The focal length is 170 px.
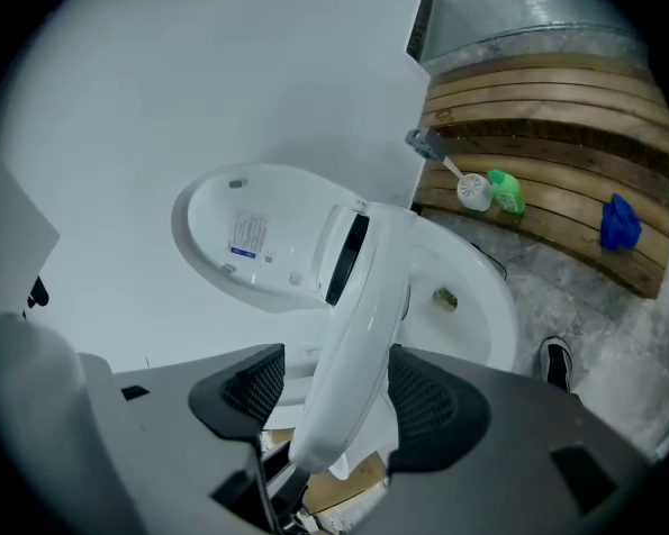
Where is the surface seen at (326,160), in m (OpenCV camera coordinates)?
(-0.029, -0.386, 0.547)

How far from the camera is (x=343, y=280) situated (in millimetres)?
507

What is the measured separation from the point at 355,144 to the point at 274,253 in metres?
0.50

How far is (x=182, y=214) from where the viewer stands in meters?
0.39

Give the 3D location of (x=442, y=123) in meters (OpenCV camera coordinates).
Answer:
(0.449, -0.596, 0.498)

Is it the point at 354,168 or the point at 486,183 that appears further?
the point at 354,168

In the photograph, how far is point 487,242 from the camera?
0.52 metres

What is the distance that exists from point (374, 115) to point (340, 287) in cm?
68.1

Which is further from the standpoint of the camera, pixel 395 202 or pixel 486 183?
pixel 395 202

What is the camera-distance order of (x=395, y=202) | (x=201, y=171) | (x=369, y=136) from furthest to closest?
(x=395, y=202)
(x=369, y=136)
(x=201, y=171)

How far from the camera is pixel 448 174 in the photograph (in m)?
0.59

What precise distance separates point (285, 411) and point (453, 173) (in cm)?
135.7

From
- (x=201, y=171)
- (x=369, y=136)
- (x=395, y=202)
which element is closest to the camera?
(x=201, y=171)

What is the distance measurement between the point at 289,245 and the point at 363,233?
22.6cm

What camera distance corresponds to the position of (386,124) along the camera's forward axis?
557 millimetres

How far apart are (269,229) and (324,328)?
623 millimetres

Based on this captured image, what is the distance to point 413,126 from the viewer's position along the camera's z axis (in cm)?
59.9

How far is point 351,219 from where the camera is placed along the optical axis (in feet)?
1.52

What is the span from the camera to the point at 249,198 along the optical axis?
1.368 ft

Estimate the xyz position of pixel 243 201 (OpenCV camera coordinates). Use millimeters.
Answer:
(-252, -181, 419)

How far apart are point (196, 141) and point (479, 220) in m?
1.02

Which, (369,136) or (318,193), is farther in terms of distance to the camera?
(369,136)

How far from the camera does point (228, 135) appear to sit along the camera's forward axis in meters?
0.38
